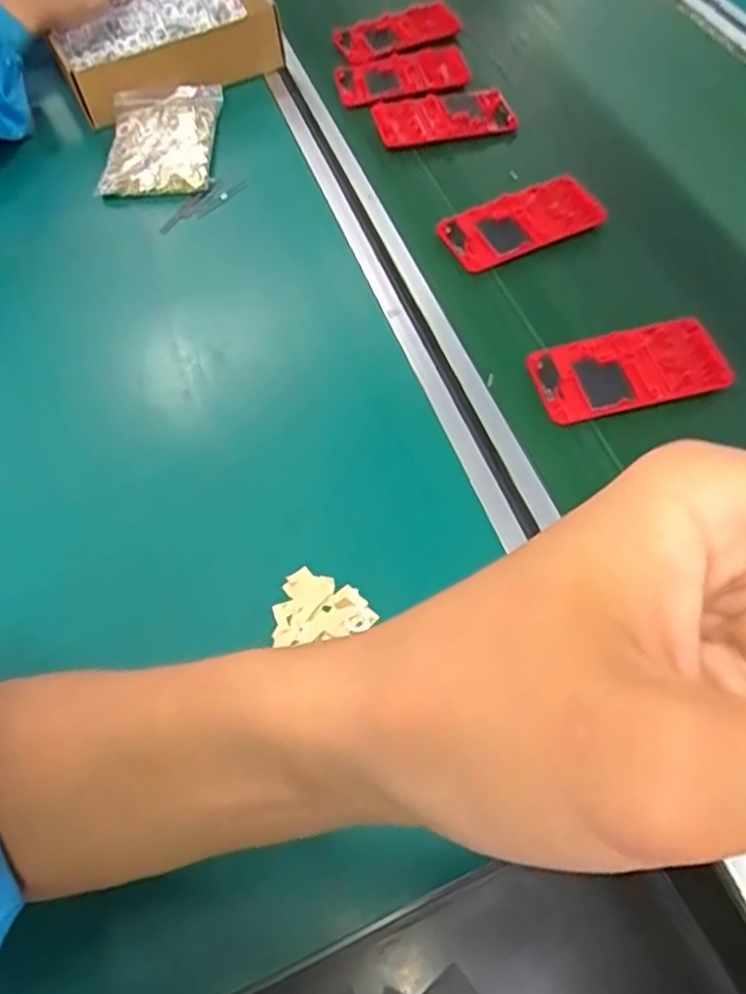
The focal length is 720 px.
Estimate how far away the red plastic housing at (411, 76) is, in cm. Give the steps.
Endpoints: (336, 89), (468, 64)
Actual size ≈ 12.7 cm
Size in the image = sqrt((468 - 336)^2 + (89 - 64)^2) = 134 px
Distance from the camera = focal length * actual size / size in the image = 720 * 12.7 / 134 = 68.2 cm
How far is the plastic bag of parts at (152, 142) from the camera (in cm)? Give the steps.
Endpoints: (97, 192), (221, 87)
Actual size ≈ 14.4 cm
Size in the image = sqrt((221 - 97)^2 + (192 - 87)^2) = 162 px
Distance from the camera = focal length * actual size / size in the image = 720 * 14.4 / 162 = 64.0 cm
